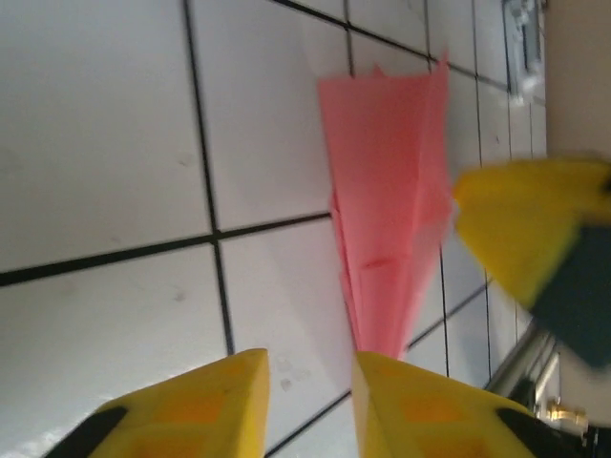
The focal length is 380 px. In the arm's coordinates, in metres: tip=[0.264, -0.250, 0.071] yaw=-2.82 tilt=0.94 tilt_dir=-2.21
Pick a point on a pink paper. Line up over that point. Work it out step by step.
Pink paper: pixel (385, 123)
Spot straight below the gripper: (179, 328)
Offset right in the image ≈ 0.133 m
Offset up in the image ≈ 0.103 m
Image right, in the arm's axes = (cos(yaw), sin(yaw)) = (cos(-2.82), sin(-2.82)) = (-0.949, -0.316)
Image up, in the arm's axes = (-sin(yaw), cos(yaw)) = (0.316, -0.949)
Move = offset right * image right + offset up * image up = 0.133 * (-0.949, -0.316) + 0.103 * (0.316, -0.949) = (-0.094, -0.140) m
Goal = tip + move = (0.264, -0.250) + (-0.094, -0.140) = (0.170, -0.390) m
Length of the move = sqrt((-0.094)^2 + (-0.140)^2) = 0.169 m
Already lined up (within 0.02 m)? 0.169 >= 0.02, so no
